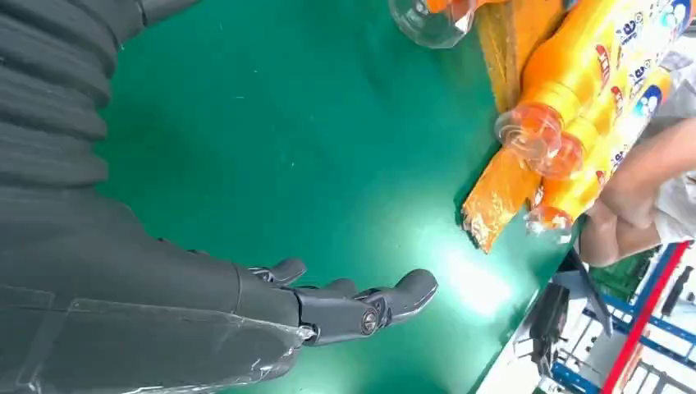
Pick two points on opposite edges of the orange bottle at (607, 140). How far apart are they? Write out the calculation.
Actual size ≈ 29.2 cm
Endpoints: (537, 231), (663, 70)
Size in pixels = √((663 − 537)² + (231 − 70)²) = 204 px
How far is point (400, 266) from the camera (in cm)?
36.7
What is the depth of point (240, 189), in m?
0.22
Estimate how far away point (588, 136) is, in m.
0.39
